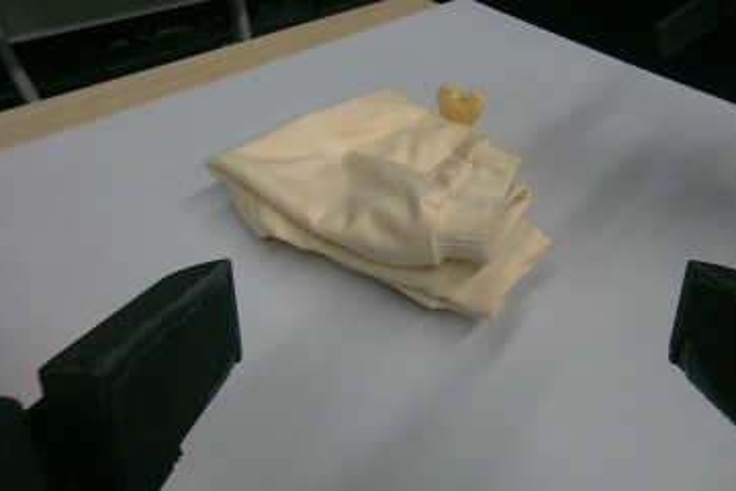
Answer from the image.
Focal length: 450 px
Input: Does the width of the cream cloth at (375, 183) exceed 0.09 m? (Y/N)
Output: Y
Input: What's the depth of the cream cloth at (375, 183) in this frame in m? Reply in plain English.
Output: 0.262 m from the camera.
